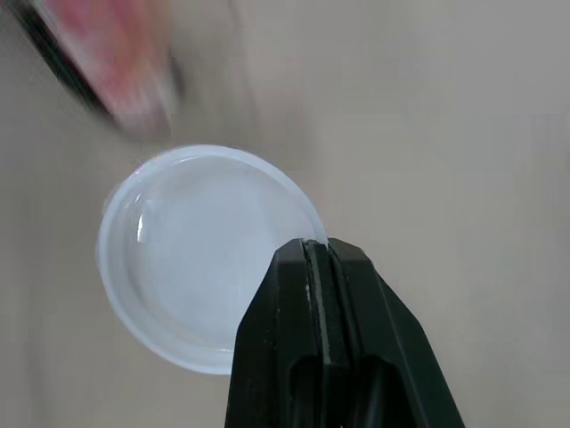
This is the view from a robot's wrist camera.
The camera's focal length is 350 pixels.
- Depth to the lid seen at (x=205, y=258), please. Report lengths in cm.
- about 11.8 cm
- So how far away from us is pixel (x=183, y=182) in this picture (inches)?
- about 4.5 in
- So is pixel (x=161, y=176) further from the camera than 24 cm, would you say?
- no
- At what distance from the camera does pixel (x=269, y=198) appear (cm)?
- about 11.4 cm
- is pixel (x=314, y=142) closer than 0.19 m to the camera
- no
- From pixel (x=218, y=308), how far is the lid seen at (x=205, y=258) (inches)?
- about 0.7 in
